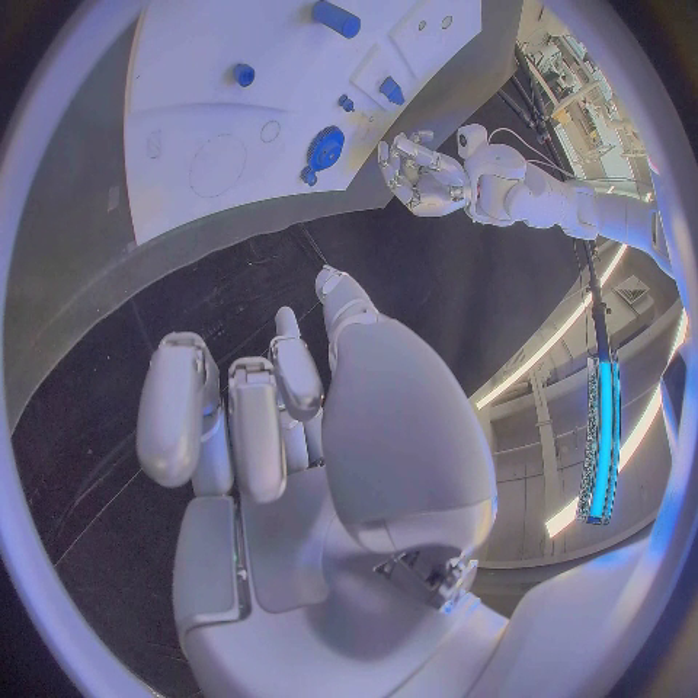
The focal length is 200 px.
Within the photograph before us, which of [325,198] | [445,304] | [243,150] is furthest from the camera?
[445,304]

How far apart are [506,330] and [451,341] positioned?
37.0 cm

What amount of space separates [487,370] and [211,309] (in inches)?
57.34

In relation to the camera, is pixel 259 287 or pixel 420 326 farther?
pixel 420 326

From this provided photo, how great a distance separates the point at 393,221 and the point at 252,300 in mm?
715

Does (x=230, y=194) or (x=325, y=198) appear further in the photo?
(x=325, y=198)

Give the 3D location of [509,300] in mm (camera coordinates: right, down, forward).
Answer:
(946, -219, 860)

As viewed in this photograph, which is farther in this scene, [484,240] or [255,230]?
[484,240]

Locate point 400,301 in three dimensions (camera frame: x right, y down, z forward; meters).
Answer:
(0.308, -0.199, 1.001)

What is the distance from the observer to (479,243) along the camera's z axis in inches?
31.58

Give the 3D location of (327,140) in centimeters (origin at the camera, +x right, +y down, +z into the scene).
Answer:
(-1.9, -22.3, 20.6)

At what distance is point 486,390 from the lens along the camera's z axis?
6.230 ft

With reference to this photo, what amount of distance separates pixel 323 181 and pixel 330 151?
3.50 inches

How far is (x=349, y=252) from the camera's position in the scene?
0.971m

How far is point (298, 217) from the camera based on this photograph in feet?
1.162

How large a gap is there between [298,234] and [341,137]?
815 mm

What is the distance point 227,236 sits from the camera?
9.50 inches

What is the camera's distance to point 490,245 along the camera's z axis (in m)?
0.787

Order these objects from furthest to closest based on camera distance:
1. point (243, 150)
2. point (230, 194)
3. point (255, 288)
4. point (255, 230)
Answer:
point (255, 288)
point (255, 230)
point (230, 194)
point (243, 150)

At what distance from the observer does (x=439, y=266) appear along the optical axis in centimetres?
89.8

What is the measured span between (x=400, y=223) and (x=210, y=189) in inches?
35.61

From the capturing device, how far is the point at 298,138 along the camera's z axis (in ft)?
0.614

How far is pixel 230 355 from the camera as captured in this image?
2.090 feet
